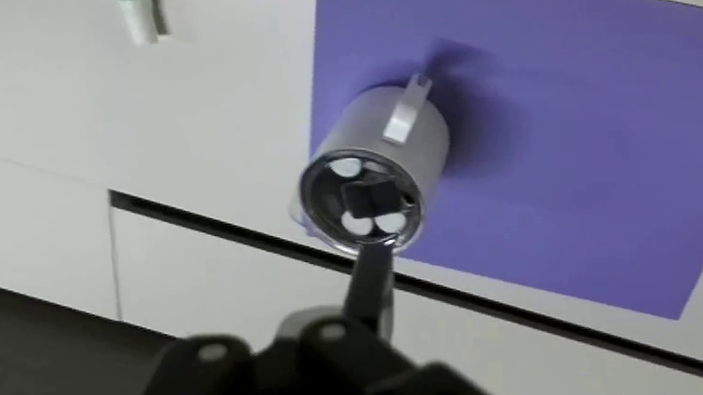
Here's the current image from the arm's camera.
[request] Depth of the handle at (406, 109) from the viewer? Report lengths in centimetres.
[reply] The camera sees the handle at (406, 109) at a depth of 41.9 centimetres.
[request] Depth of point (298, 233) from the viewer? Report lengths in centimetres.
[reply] The camera sees point (298, 233) at a depth of 61.2 centimetres.
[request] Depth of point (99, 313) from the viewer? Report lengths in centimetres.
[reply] The camera sees point (99, 313) at a depth of 75.3 centimetres.
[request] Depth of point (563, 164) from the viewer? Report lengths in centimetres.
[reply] The camera sees point (563, 164) at a depth of 49.5 centimetres.
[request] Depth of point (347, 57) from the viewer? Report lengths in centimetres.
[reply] The camera sees point (347, 57) at a depth of 49.7 centimetres.
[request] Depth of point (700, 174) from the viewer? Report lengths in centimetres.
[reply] The camera sees point (700, 174) at a depth of 46.8 centimetres.
